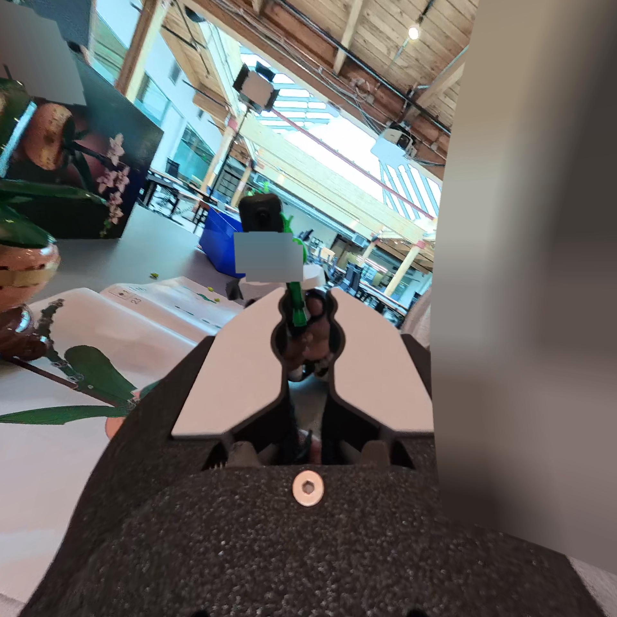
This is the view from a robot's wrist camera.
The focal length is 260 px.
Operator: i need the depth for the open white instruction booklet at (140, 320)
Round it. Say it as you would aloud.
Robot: twenty-four centimetres
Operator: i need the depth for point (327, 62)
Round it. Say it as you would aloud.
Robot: three hundred seventy-three centimetres
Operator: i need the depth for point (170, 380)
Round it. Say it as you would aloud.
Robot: eight centimetres
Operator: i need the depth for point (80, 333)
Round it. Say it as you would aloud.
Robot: nineteen centimetres
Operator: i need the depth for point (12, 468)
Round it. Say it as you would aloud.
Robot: eleven centimetres
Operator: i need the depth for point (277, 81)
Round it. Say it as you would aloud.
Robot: four hundred sixty-seven centimetres
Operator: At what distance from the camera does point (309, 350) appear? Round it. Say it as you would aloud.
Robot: twenty-four centimetres
